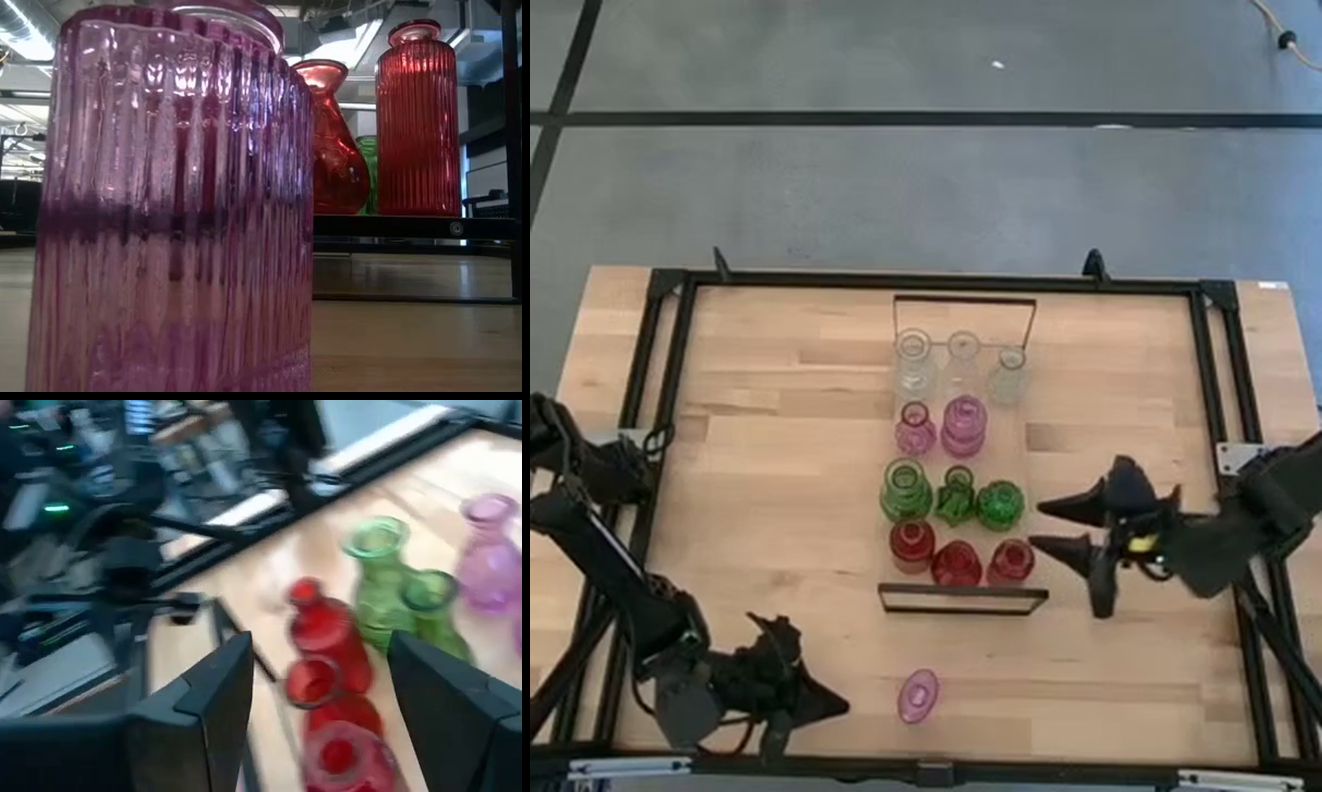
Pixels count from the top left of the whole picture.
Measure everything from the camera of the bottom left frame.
Sideways move to line up with the red vases at 322,645, please.
1.9cm to the right.

In the direction the gripper is pointing, how far off is the red vases at 322,645?
15.9cm.

